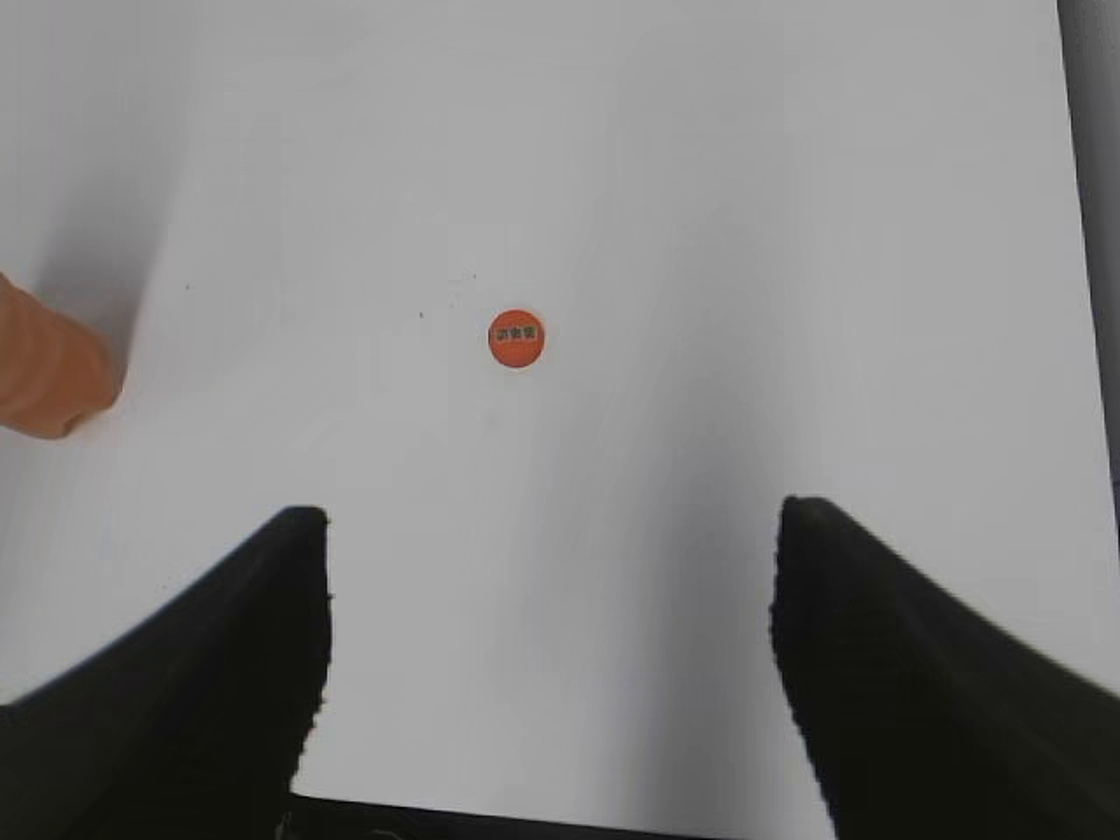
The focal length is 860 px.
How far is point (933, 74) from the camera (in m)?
0.521
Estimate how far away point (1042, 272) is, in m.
0.483
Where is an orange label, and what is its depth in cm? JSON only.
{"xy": [515, 331], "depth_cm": 45.9}
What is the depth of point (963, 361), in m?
0.466
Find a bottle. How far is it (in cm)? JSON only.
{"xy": [60, 377], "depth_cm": 40.9}
